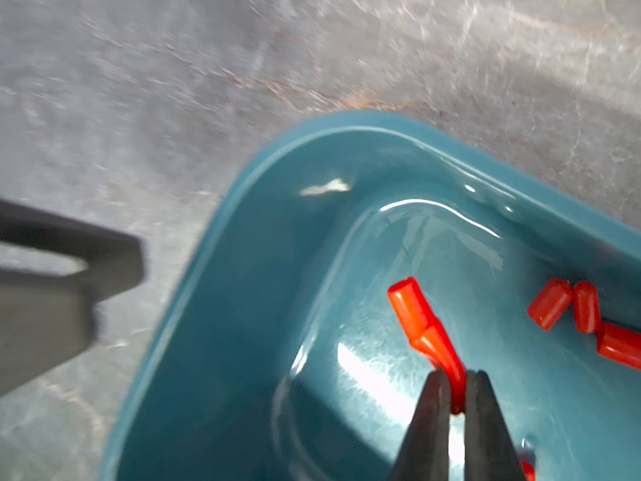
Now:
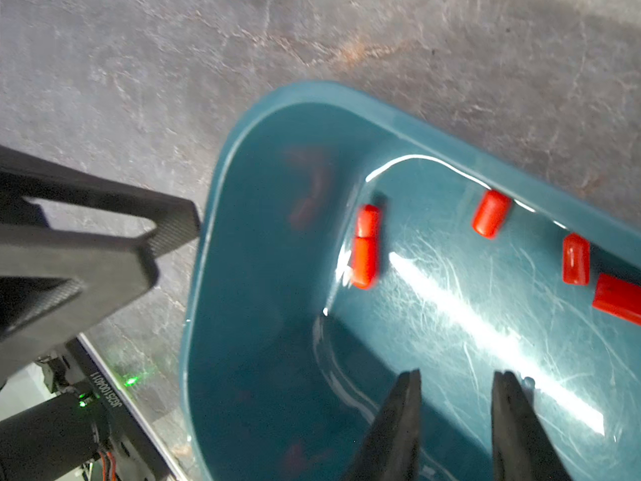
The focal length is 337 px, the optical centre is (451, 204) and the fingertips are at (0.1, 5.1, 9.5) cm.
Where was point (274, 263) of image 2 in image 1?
[253, 316]
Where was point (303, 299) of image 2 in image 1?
[266, 362]
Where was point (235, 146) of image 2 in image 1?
[257, 171]
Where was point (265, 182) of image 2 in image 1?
[269, 215]
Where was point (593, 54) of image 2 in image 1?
[587, 130]
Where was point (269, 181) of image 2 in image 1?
[273, 215]
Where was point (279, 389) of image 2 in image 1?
out of view
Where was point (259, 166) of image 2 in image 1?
[270, 196]
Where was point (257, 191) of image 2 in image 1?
[258, 225]
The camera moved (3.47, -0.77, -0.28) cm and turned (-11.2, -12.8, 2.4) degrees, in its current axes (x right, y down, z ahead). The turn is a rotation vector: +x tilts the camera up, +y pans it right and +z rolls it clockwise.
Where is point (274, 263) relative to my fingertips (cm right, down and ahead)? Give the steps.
Same point in image 1: (253, 316)
Lens distortion: small
With the camera's turn undone = (253, 316) rotated by (11.2, 12.8, -2.4) degrees = (353, 245)
Parallax in x = 353 − 274 = 79 px
Pixels from centre = 353 − 451 = -98 px
Depth = (focal length × move right − pixels from centre × move ahead) / parallax = (337 × 3.47 − (-98) × (-0.28)) / 79 = (1169.39 − 27.44) / 79 = 1141.95 / 79 = 14.5 cm
Right of the camera = (x − centre x) × depth / focal length = (274 − 451) × 14.5 / 337 = -7.6 cm
Down from the camera = (y − centre y) × depth / focal length = (263 − 204) × 14.5 / 337 = 2.5 cm
From the fingertips = (right, down, depth) − fingertips = (-7.6, 2.5, 14.5) − (0.1, 5.1, 9.5) = (-7.7, -2.6, 5.0) cm
If I closed now, would that point be between the fingertips? no
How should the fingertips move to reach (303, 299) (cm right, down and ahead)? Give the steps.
Same point in image 1: (266, 362)
Lens distortion: small
With the camera's turn undone = (266, 362) rotated by (11.2, 12.8, -2.4) degrees = (367, 283)
Parallax in x = 367 − 303 = 64 px
Pixels from centre = 367 − 451 = -84 px
Depth = (focal length × move right − pixels from centre × move ahead) / parallax = (337 × 3.47 − (-84) × (-0.28)) / 64 = (1169.39 − 23.52) / 64 = 1145.87 / 64 = 17.9 cm
Right of the camera ≈ -7.9 cm
Down from the camera ≈ 4.8 cm
From the fingertips = (right, down, depth) − fingertips = (-7.9, 4.8, 17.9) − (0.1, 5.1, 9.5) = (-8.0, -0.3, 8.4) cm
If I closed now, would that point be between the fingertips? no
